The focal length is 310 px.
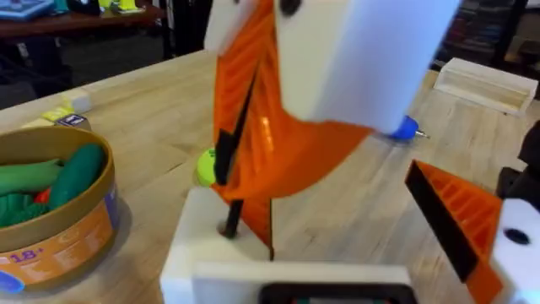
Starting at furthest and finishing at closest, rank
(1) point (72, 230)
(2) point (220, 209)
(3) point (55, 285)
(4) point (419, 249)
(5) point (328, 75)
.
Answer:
(4) point (419, 249)
(3) point (55, 285)
(1) point (72, 230)
(2) point (220, 209)
(5) point (328, 75)

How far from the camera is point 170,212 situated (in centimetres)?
36.6

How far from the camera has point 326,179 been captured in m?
0.44

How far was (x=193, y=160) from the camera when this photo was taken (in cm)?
44.7

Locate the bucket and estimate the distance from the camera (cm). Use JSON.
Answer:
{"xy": [62, 232], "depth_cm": 24.2}

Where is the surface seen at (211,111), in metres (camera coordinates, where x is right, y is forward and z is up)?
(-0.104, 0.565, 0.081)

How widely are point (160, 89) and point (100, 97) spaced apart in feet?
0.35

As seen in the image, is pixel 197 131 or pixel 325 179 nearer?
pixel 325 179

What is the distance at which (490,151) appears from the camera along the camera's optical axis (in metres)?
0.55

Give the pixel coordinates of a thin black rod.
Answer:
(233, 218)

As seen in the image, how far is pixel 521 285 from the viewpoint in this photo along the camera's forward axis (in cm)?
7.8

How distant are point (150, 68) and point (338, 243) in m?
0.56

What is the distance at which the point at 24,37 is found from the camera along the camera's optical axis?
1.17 m

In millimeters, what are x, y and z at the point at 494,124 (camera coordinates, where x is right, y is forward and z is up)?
(473, 640, 64)

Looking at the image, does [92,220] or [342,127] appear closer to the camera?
[342,127]

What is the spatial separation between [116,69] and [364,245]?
2.94m

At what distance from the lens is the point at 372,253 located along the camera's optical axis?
347 millimetres

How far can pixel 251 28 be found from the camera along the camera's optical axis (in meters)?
0.13

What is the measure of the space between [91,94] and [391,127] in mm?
611
